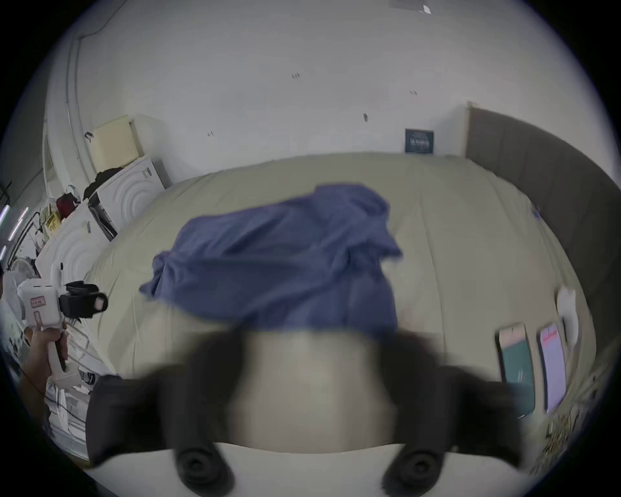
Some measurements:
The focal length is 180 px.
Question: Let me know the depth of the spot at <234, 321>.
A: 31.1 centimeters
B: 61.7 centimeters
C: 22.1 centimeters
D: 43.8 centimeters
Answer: C

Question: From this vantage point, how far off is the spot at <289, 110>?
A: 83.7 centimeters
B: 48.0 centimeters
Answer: A

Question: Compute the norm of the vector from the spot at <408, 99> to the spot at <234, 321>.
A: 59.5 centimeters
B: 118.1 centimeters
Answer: B

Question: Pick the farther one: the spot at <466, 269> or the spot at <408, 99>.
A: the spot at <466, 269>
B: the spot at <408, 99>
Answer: B

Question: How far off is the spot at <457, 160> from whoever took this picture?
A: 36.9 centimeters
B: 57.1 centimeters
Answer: B

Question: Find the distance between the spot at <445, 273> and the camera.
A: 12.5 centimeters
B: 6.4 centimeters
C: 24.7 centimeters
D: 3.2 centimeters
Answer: C

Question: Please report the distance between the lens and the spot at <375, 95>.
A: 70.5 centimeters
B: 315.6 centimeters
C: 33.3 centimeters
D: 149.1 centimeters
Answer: A

